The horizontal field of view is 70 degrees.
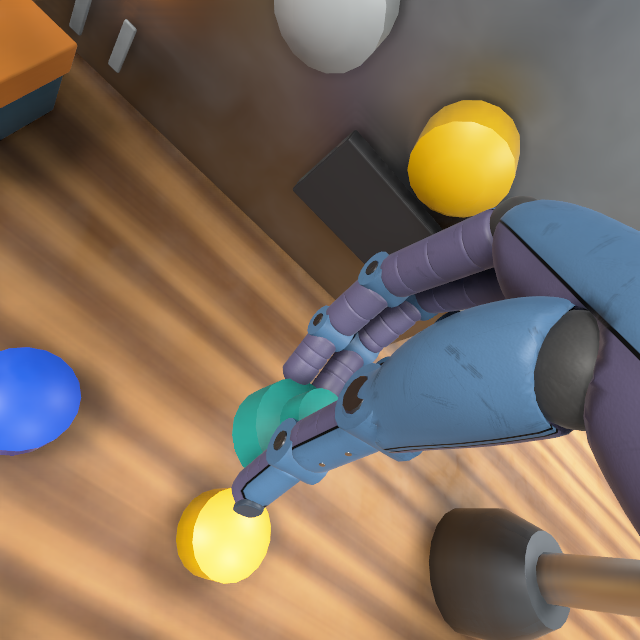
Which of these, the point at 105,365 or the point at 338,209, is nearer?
the point at 105,365

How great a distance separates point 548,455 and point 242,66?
0.638 m

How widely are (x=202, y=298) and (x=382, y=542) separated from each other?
0.917 ft

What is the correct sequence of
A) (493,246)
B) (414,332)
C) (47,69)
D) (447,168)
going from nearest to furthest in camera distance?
(493,246)
(447,168)
(47,69)
(414,332)

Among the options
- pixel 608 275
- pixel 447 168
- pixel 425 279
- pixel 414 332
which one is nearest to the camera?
pixel 608 275

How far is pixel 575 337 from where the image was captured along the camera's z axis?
7.9cm

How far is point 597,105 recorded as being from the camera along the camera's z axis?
0.882 ft

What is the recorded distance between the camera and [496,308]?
0.091 metres

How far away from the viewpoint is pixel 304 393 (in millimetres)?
171

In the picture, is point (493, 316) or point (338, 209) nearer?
point (493, 316)

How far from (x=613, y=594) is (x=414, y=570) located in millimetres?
164

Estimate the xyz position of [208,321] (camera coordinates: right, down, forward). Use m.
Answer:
(-0.094, 0.001, 0.382)

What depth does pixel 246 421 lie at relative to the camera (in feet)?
0.572

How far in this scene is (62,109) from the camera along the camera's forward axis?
359 mm

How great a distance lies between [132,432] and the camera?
1.043 feet

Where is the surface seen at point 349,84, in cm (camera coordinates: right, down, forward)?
(2.0, -16.4, 31.5)

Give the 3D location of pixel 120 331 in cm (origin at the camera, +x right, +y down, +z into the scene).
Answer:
(-14.7, 0.8, 33.4)

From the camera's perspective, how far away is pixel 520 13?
25.1cm

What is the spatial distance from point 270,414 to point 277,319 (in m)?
0.261

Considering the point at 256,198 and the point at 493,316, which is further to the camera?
the point at 256,198

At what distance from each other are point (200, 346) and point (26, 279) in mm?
129

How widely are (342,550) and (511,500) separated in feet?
0.933

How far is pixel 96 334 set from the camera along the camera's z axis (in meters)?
0.323
